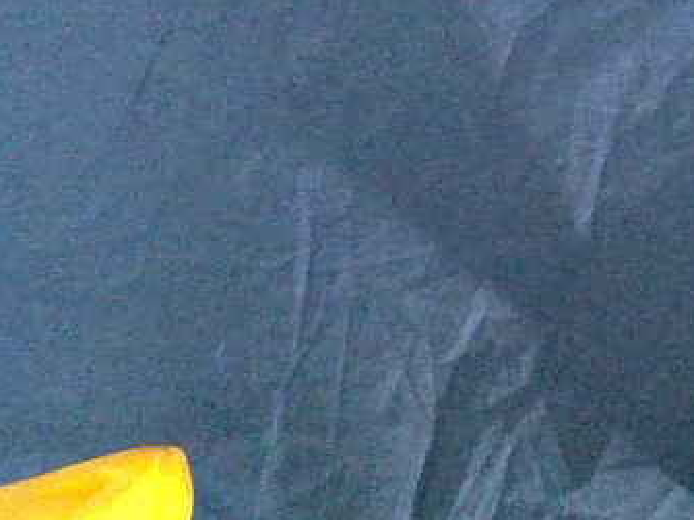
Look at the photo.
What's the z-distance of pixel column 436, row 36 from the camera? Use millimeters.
about 93mm
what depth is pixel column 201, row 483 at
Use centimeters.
about 10.7cm
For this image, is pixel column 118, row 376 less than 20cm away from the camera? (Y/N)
Y
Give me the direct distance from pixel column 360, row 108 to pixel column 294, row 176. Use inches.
about 0.5in
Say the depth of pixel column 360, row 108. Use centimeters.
about 9.7cm
